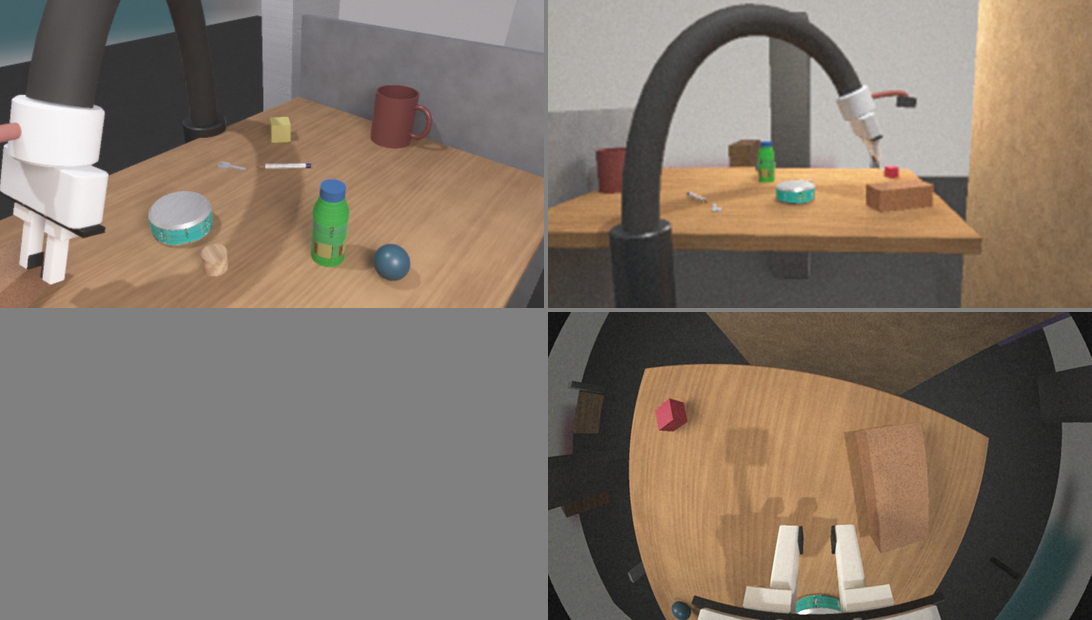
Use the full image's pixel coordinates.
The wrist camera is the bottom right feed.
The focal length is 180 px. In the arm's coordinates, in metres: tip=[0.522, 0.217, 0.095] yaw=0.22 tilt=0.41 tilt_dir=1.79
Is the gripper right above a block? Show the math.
Block: pixel (671, 415)
Going straight down, the gripper lands at: (816, 499)
Gap right in the picture ≈ -0.171 m
Gap up in the picture ≈ 0.104 m
Picture right, in the arm's axes = (cos(yaw), sin(yaw)) = (cos(0.22), sin(0.22)) = (0.976, 0.218)
Picture up, in the arm's axes = (-sin(yaw), cos(yaw)) = (-0.218, 0.976)
Move = gap right * picture right + gap up * picture up = -0.171 * (0.976, 0.218) + 0.104 * (-0.218, 0.976) = (-0.190, 0.064) m
Target = tip + move = (0.522, 0.217) + (-0.190, 0.064) = (0.332, 0.281) m
Length of the move = sqrt((-0.190)^2 + 0.064^2) = 0.200 m
Lined up (within 0.02 m)? 0.200 >= 0.02, so no
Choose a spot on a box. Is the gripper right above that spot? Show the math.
Box: pixel (895, 484)
Going straight down, the gripper lands at: (816, 499)
Gap right in the picture ≈ 0.072 m
Gap up in the picture ≈ 0.025 m
Picture right, in the arm's axes = (cos(yaw), sin(yaw)) = (cos(0.22), sin(0.22)) = (0.976, 0.218)
Picture up, in the arm's axes = (-sin(yaw), cos(yaw)) = (-0.218, 0.976)
Move = gap right * picture right + gap up * picture up = 0.072 * (0.976, 0.218) + 0.025 * (-0.218, 0.976) = (0.065, 0.040) m
Target = tip + move = (0.522, 0.217) + (0.065, 0.040) = (0.587, 0.257) m
Length of the move = sqrt(0.065^2 + 0.040^2) = 0.076 m
Lined up (within 0.02 m)? 0.076 >= 0.02, so no
